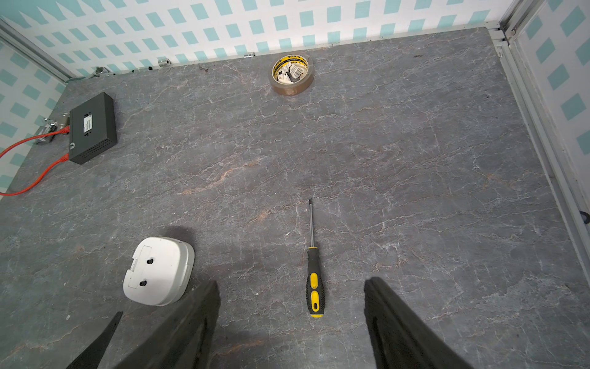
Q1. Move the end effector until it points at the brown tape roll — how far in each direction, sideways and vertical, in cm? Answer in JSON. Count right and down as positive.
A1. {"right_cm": 0.3, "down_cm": -5.0}

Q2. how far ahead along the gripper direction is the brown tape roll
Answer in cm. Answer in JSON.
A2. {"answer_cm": 41.9}

